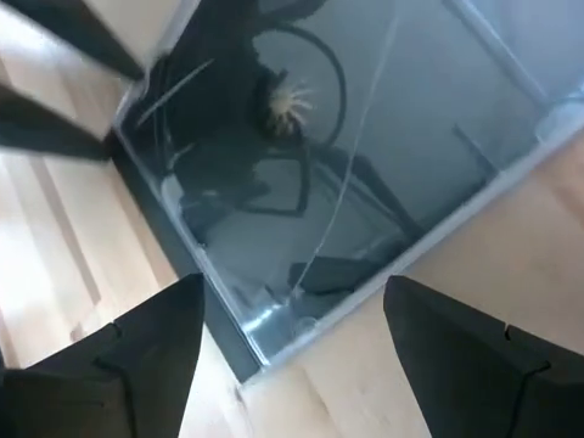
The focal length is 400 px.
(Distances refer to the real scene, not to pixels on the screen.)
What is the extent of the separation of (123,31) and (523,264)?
184mm

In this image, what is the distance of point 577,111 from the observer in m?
0.093

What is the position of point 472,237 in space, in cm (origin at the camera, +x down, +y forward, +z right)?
(0.5, 10.5, 4.6)

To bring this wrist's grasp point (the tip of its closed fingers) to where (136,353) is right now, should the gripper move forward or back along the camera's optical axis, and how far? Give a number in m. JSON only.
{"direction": "back", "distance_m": 0.048}

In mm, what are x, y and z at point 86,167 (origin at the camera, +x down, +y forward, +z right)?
(-27, 199, -108)

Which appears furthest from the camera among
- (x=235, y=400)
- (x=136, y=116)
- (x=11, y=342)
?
(x=11, y=342)

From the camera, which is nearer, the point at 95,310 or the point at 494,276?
the point at 494,276

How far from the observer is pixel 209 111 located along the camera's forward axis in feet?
0.507

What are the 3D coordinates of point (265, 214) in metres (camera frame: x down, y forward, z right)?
(-0.001, 0.140, -0.010)

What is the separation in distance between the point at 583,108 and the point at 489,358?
62 millimetres

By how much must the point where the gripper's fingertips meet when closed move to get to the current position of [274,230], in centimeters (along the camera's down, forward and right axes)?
(-1.5, 2.9, -0.8)

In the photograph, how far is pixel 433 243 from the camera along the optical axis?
10.9 centimetres

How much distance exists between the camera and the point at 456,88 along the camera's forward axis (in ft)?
0.346

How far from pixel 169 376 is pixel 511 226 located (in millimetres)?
86

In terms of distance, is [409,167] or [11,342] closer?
[409,167]

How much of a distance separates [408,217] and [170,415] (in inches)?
3.06

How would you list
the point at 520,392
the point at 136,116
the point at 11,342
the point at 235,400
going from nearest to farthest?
the point at 520,392 → the point at 235,400 → the point at 136,116 → the point at 11,342

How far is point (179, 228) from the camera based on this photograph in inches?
6.38

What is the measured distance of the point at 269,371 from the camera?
0.139 meters

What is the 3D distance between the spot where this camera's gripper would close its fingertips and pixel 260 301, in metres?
0.035

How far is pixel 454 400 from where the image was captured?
77mm

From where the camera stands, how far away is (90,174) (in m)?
0.197

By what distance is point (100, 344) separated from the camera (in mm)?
63

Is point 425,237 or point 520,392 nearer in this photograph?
point 520,392

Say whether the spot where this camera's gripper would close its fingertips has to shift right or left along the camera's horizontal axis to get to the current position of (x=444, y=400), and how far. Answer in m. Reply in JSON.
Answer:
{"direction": "right", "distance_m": 0.029}

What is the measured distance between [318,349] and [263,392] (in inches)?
1.18

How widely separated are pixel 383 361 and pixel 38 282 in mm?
216
